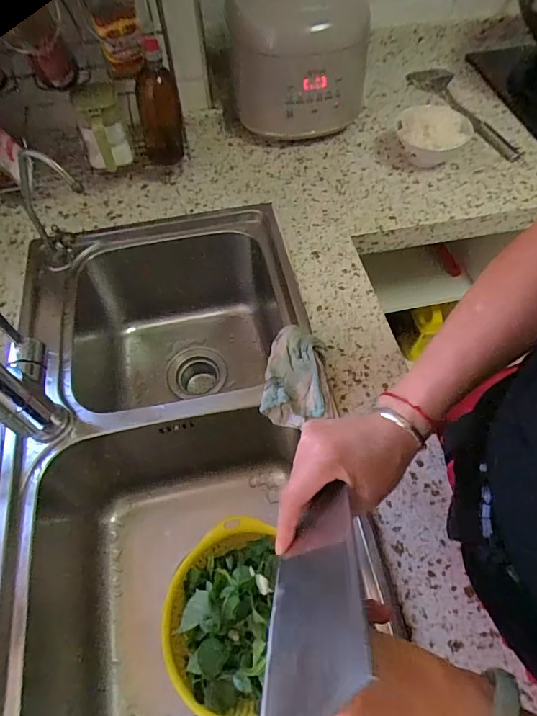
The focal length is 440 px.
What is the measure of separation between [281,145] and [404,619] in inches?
30.13

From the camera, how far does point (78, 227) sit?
72.8cm

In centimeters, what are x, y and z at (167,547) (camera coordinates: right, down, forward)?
(-15.3, 28.8, 66.8)

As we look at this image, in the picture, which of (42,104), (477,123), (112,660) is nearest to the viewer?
(112,660)

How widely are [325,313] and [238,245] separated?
0.22 m

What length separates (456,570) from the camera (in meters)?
0.45

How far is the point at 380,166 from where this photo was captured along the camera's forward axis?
31.71 inches

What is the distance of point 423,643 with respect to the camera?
1.367 ft

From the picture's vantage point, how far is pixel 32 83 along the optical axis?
665mm

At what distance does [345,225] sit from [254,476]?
0.43 meters

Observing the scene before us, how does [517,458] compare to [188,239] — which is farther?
[188,239]

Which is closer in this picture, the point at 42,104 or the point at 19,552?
the point at 19,552

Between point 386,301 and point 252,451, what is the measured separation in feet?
1.69

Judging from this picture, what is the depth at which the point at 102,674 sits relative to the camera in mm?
560

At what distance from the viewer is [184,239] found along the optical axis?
2.405 feet

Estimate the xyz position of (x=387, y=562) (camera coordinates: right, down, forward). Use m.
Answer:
(0.122, 0.210, 0.452)

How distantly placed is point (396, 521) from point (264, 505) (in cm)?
26.7

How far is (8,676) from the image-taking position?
41.8 centimetres

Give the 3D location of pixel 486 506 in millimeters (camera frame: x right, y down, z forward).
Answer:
(158, 107, 318)

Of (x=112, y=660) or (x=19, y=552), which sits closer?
(x=19, y=552)

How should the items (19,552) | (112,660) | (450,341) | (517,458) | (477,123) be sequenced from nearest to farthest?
(517,458)
(450,341)
(19,552)
(112,660)
(477,123)

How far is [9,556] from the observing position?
471 millimetres

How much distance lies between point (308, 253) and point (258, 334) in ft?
0.72
